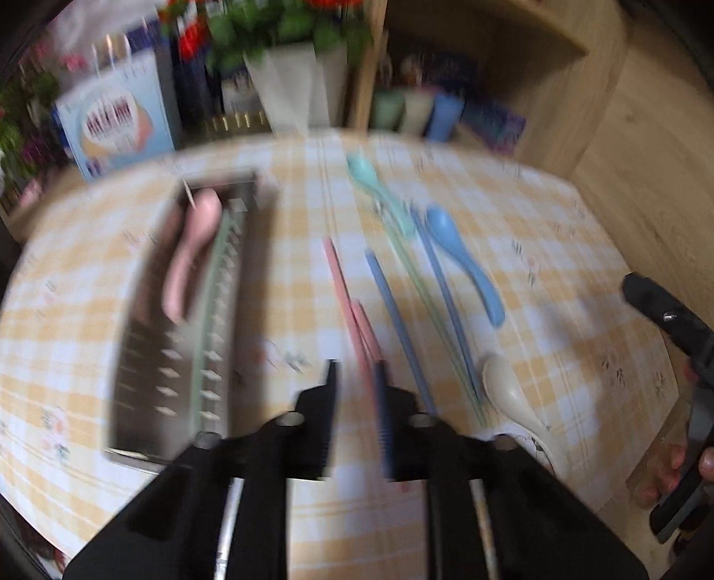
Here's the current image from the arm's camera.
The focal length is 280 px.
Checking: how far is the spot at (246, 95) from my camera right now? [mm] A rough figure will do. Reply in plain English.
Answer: From the lens, the spot at (246, 95) is about 486 mm away.
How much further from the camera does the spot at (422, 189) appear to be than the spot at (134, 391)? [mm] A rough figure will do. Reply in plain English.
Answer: In this image, the spot at (422, 189) is behind the spot at (134, 391) by roughly 194 mm.
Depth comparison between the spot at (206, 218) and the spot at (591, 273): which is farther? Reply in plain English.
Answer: Between the spot at (206, 218) and the spot at (591, 273), the more distant from the lens is the spot at (591, 273).
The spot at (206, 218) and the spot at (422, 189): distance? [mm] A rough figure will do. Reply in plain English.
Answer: Taking depth into account, the spot at (206, 218) and the spot at (422, 189) are 269 mm apart.
